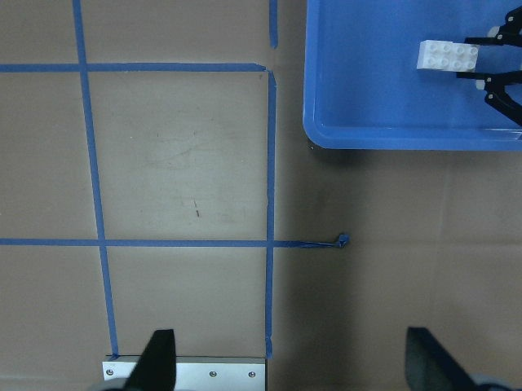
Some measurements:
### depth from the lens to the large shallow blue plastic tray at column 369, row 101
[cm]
48.5 centimeters

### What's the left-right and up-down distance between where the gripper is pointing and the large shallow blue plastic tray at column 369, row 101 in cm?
12.1 centimeters to the right, 14.2 centimeters up

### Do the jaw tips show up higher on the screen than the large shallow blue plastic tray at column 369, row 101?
no

